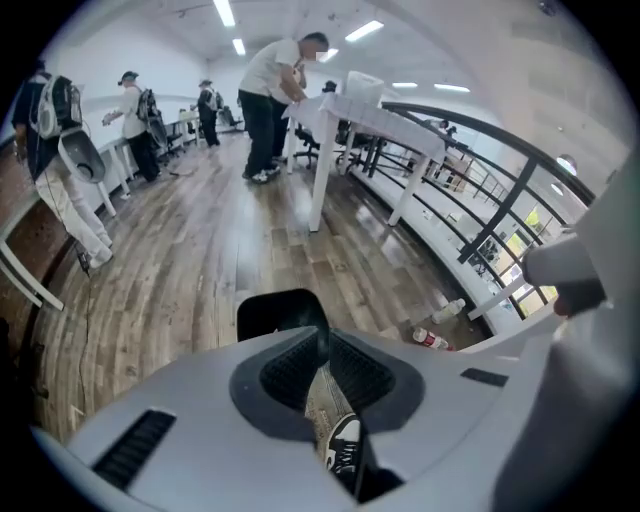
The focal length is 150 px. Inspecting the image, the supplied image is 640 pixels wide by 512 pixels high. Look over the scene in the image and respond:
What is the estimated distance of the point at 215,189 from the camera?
123.2 centimetres

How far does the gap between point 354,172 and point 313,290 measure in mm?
1739

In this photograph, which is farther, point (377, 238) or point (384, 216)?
point (384, 216)

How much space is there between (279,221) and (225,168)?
1434 mm

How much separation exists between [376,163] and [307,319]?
186.2cm

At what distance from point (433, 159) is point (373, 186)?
0.82 meters

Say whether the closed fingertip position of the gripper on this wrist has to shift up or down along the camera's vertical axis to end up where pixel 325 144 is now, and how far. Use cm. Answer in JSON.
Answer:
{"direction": "up", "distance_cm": 55.5}

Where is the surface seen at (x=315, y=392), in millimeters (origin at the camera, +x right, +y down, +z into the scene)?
(-24, 483, 419)

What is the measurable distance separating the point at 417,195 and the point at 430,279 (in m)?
0.77

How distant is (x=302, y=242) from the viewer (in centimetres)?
92.3

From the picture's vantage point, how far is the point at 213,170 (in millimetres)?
1558

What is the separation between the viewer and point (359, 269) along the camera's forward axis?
847mm

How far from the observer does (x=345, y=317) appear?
25.49 inches

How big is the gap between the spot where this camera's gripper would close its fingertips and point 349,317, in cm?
60.0

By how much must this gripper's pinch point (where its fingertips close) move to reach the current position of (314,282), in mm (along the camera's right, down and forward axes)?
(-47, 88, 638)

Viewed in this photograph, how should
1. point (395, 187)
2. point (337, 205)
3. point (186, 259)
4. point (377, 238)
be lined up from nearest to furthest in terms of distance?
point (186, 259), point (377, 238), point (337, 205), point (395, 187)

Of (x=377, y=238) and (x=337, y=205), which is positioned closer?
(x=377, y=238)

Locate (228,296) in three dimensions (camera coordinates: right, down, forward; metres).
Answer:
(-0.435, 0.197, 0.626)

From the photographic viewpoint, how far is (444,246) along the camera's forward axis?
1.01 meters

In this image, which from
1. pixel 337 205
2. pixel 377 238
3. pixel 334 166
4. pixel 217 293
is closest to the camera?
pixel 217 293

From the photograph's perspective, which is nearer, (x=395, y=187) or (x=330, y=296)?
(x=330, y=296)

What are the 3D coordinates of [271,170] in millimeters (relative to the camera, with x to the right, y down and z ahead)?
(-548, -908, 1472)

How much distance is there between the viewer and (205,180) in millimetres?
1354

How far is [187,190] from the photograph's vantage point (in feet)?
3.88

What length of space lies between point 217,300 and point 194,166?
2.30 metres

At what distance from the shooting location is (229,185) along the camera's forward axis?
4.292 ft

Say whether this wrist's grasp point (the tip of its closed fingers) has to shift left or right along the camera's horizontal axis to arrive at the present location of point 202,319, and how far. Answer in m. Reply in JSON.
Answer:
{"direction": "left", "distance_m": 0.530}
